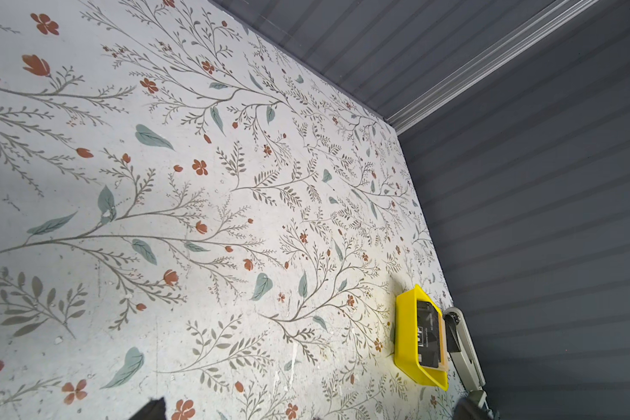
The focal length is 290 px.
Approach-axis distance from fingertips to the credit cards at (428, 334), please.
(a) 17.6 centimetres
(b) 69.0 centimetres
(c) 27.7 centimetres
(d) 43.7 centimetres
(c) 27.7 centimetres
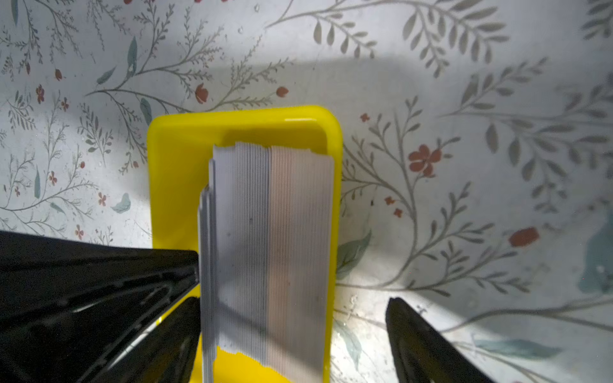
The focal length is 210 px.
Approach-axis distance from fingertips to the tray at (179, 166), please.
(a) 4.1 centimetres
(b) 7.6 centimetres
(a) 4.1 centimetres
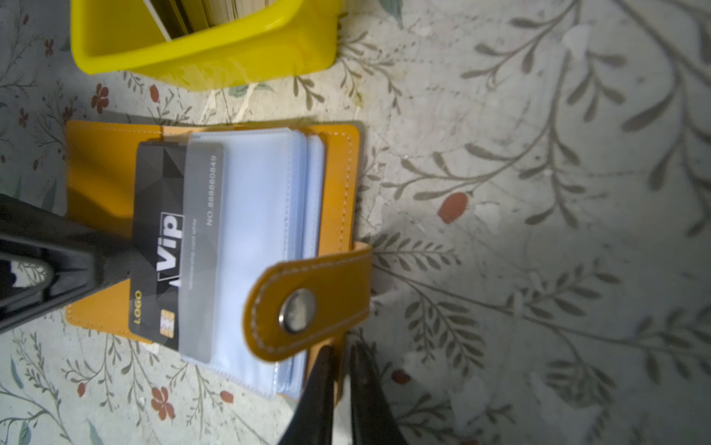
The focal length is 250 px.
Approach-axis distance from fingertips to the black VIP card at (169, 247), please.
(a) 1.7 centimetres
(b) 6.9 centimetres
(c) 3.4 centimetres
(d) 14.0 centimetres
(c) 3.4 centimetres
